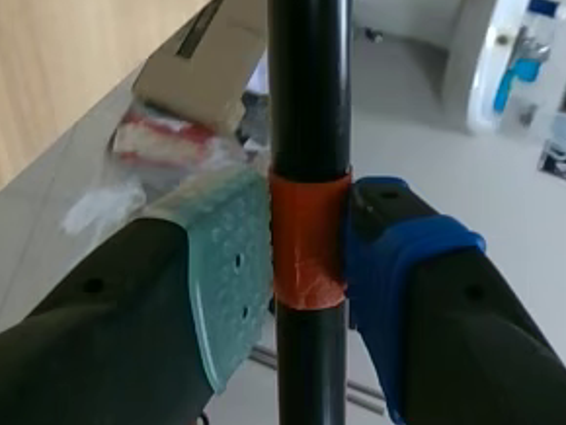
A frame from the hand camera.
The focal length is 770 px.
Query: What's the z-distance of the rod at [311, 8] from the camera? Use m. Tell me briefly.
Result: I'd estimate 0.11m.
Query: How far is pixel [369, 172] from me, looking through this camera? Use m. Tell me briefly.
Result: Estimated at 2.30m.
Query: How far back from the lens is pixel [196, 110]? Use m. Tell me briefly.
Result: Depth: 1.79m.
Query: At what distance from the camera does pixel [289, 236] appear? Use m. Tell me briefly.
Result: Close to 0.12m.
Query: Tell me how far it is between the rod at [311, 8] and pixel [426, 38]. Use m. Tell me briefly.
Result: Around 2.03m, point to point.
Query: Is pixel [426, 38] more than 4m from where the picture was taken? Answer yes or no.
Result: No.
